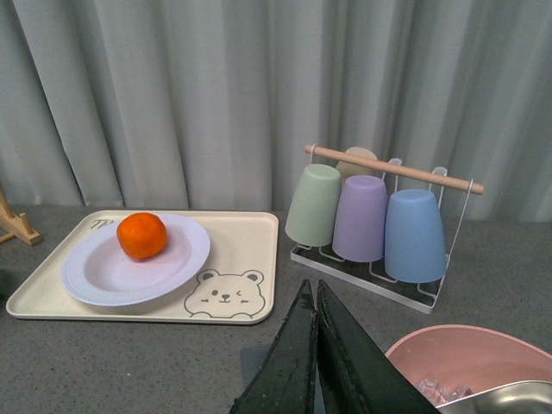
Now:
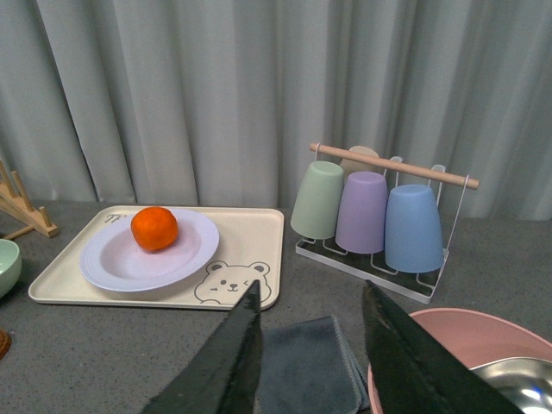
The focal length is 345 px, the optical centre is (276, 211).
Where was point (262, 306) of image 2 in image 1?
[256, 319]
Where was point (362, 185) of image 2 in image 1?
[360, 191]
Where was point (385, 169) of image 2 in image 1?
[384, 172]
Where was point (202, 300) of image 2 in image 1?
[192, 313]
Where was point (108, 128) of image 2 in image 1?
[92, 130]
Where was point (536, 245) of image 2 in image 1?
[539, 248]
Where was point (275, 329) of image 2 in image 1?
[270, 344]
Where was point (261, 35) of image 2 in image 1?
[252, 31]
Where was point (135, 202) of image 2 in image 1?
[123, 206]
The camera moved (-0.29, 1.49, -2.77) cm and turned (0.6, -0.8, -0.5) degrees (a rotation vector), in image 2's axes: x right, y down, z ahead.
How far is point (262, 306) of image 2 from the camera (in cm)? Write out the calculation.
Same point in image 1: (256, 319)
Lens distortion: small
Corrected for the turn = (256, 319) rotated by (-0.6, 0.8, 0.5) degrees = (260, 323)
Disparity in y = 323 − 306 = 17 px
Pixels from centre = 323 − 211 = 112 px
Depth = (focal length × move down − pixels from centre × move ahead) ÷ disparity = (345 × 1.49 − 112 × (-2.77)) ÷ 17 = (514.05 − (-310.24)) ÷ 17 = 824.29 ÷ 17 = 48.5 cm
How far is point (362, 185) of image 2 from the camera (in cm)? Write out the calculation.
Same point in image 1: (360, 191)
Lens distortion: small
Corrected for the turn = (360, 191) rotated by (-0.6, 0.8, 0.5) degrees = (365, 195)
Disparity in y = 195 − 185 = 10 px
Pixels from centre = 195 − 211 = -16 px
Depth = (focal length × move down − pixels from centre × move ahead) ÷ disparity = (345 × 1.49 − (-16) × (-2.77)) ÷ 10 = (514.05 − 44.32) ÷ 10 = 469.73 ÷ 10 = 47.0 cm
